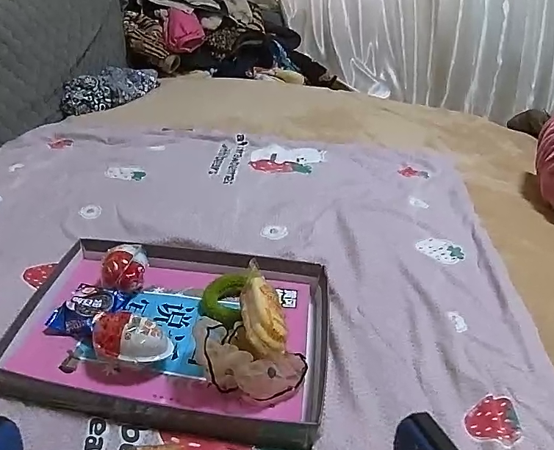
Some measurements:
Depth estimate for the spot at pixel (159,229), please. Approx. 24 inches.
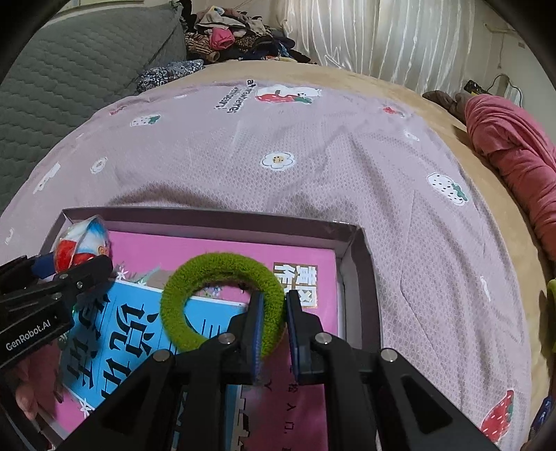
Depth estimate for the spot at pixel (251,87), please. Approx. 17 inches.
